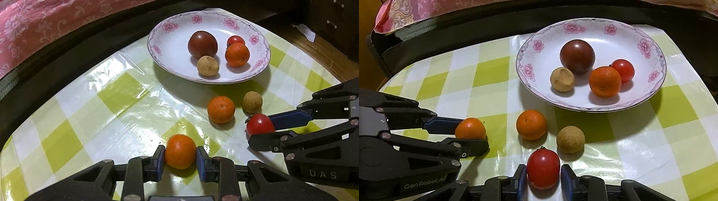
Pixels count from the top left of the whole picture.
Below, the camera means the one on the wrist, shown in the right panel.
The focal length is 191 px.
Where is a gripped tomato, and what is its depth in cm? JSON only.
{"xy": [544, 169], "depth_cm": 13.5}
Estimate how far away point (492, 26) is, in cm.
29.9
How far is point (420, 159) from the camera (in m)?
0.103
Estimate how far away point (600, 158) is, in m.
0.171
